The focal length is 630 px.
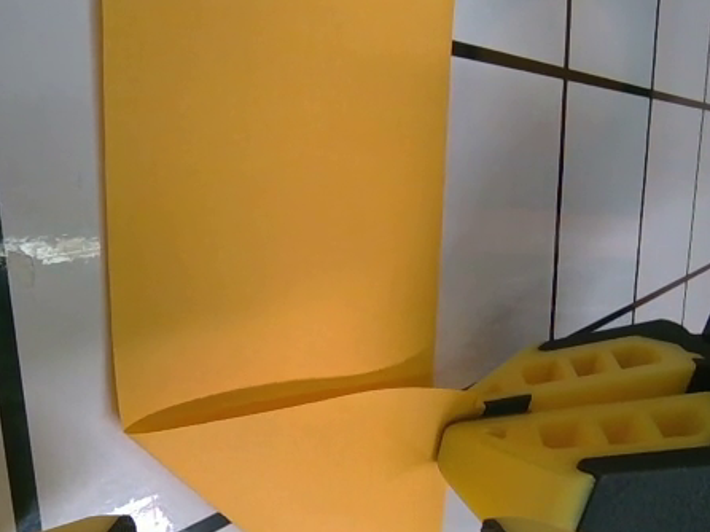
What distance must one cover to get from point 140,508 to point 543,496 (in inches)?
3.41

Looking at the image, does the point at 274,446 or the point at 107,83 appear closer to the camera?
the point at 107,83

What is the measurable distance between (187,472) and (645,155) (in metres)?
0.274

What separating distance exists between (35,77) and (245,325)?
0.191 feet

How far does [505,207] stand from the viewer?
0.207 metres

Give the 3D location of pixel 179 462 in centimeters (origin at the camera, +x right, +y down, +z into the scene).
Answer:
(-3.3, 3.7, 11.3)

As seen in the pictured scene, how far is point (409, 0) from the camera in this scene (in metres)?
0.157

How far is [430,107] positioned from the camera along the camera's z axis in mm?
168

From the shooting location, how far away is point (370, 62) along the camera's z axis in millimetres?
148

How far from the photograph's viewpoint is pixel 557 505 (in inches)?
5.41

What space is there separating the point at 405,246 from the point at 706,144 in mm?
315

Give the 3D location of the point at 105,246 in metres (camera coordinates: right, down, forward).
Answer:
(-0.041, -0.003, 0.100)

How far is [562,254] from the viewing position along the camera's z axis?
0.247 meters

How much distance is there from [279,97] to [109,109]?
0.038 metres

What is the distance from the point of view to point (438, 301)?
18.1cm

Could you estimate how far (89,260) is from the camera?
98mm

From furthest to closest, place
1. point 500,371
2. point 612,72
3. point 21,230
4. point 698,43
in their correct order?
point 698,43 > point 612,72 > point 500,371 > point 21,230

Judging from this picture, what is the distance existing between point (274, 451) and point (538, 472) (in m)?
0.058

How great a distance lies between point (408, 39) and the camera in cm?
15.8

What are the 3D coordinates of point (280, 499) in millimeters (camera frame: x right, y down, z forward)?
(-16, 51, 134)

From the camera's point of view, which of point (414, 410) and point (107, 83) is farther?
point (414, 410)

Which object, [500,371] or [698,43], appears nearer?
[500,371]

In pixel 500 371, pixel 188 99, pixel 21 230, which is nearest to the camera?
pixel 21 230
